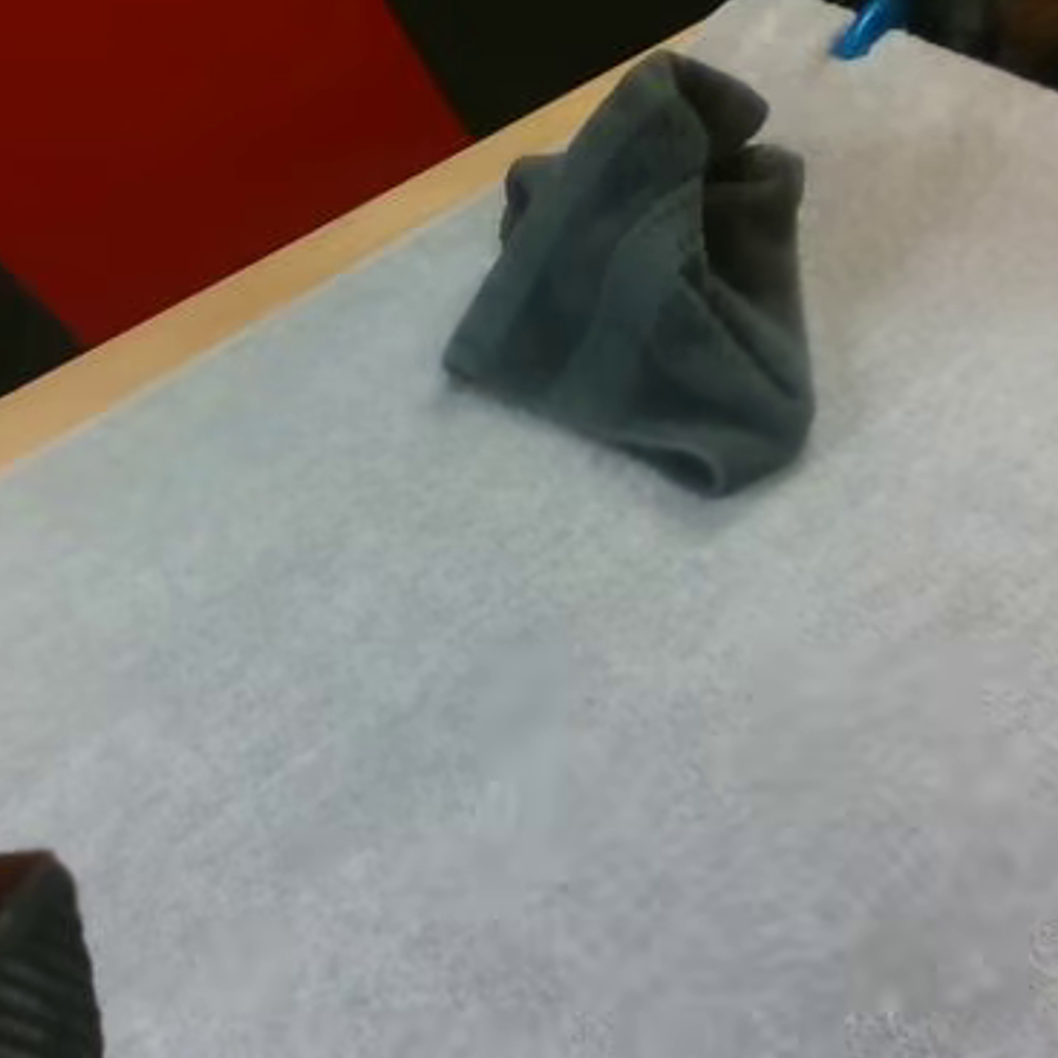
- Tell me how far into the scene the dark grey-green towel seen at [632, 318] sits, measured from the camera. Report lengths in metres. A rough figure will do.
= 0.56
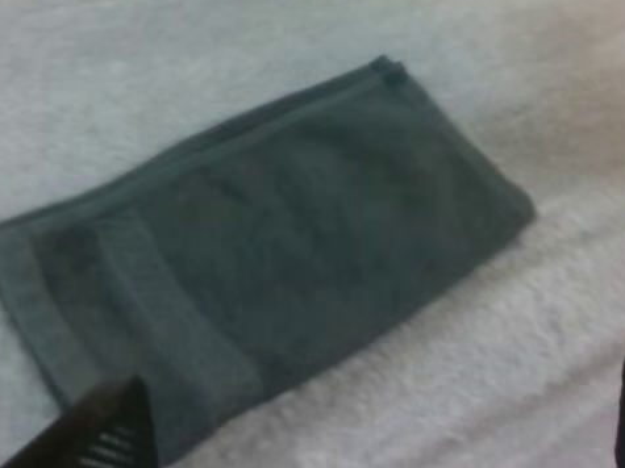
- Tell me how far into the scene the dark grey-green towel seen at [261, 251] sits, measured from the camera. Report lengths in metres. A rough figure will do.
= 0.37
